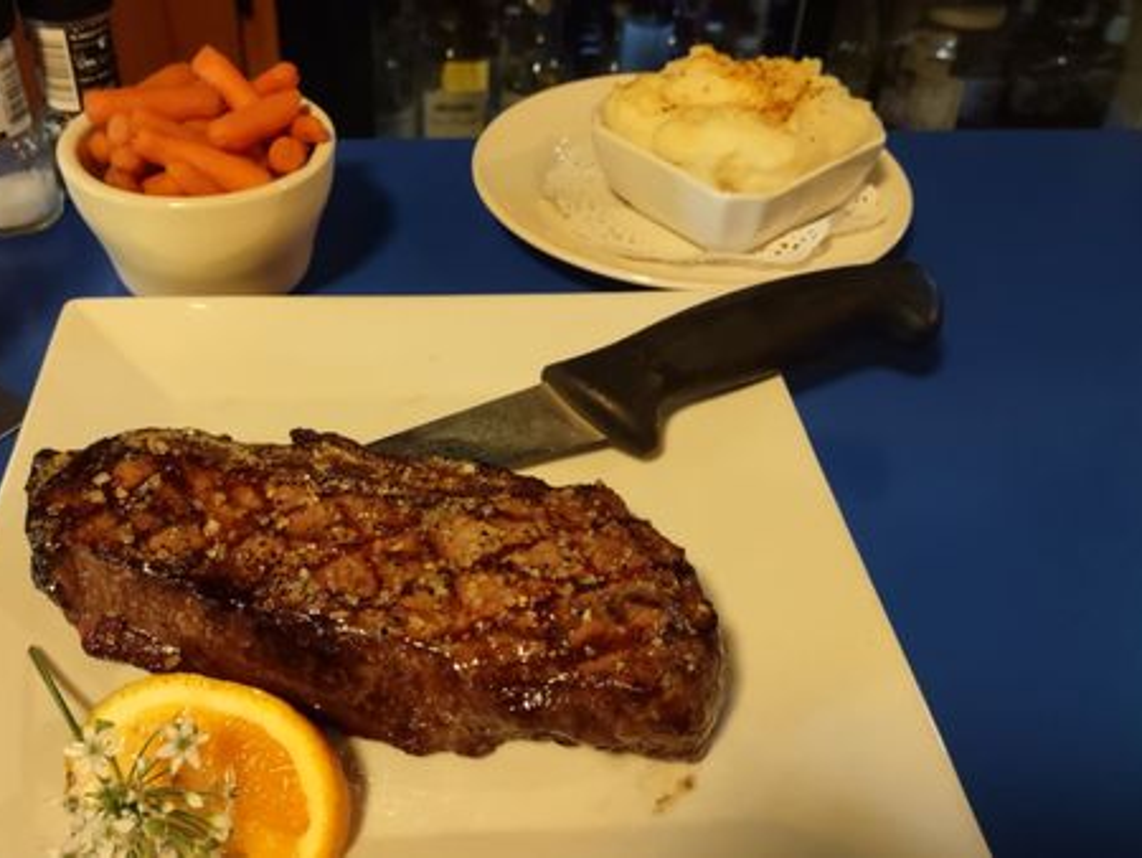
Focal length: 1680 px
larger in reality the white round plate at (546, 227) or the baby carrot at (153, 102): The white round plate.
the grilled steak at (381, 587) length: 184 mm.
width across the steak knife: 27 mm.
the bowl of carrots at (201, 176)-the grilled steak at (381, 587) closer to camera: The grilled steak.
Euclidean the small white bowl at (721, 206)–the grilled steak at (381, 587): 225 mm.
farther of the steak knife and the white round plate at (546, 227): The white round plate.
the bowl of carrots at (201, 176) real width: 92 mm.
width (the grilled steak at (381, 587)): 72 mm.
